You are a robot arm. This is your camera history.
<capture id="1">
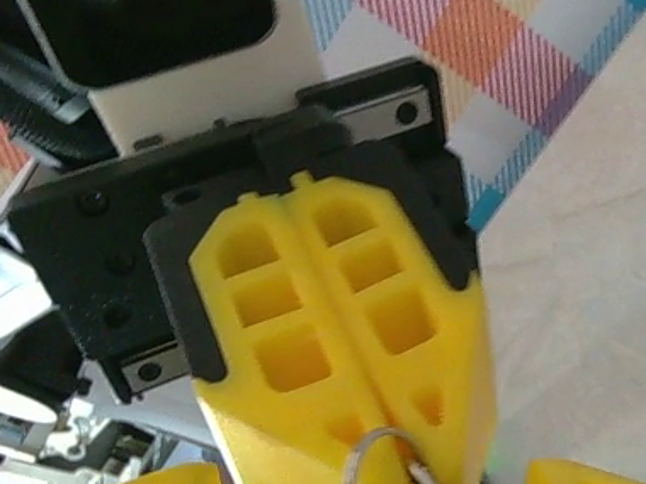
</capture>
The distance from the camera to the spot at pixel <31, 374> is 46.0 centimetres.
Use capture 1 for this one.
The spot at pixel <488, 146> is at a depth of 80.2 centimetres.
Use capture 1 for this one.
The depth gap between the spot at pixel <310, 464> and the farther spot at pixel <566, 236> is 53.1 centimetres.
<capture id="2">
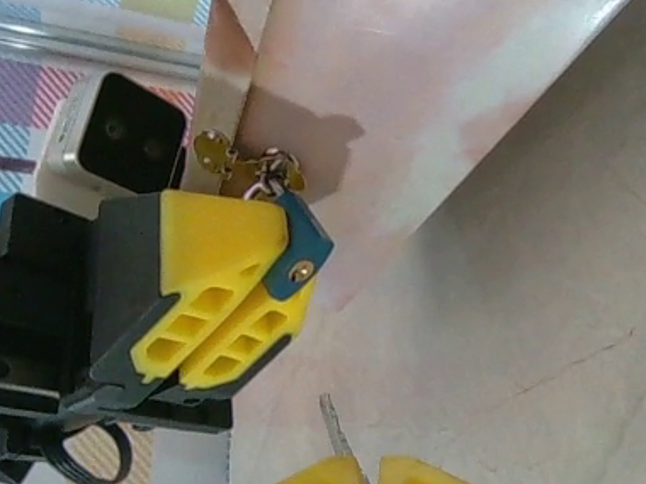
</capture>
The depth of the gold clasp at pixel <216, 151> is 21.2 centimetres.
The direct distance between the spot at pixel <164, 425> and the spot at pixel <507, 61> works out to 16.9 centimetres.
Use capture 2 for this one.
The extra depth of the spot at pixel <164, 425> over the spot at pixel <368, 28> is 8.1 centimetres.
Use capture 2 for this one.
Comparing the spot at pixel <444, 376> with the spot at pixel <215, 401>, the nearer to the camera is the spot at pixel <215, 401>.
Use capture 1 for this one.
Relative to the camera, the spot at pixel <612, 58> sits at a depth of 69.1 centimetres.
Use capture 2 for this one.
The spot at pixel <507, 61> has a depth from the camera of 16.0 centimetres.
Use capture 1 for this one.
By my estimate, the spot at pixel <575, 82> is 78.2 centimetres from the camera.
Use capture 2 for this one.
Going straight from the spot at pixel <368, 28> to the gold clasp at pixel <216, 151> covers 7.3 centimetres.
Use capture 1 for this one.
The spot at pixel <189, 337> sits 10.9 centimetres from the camera.
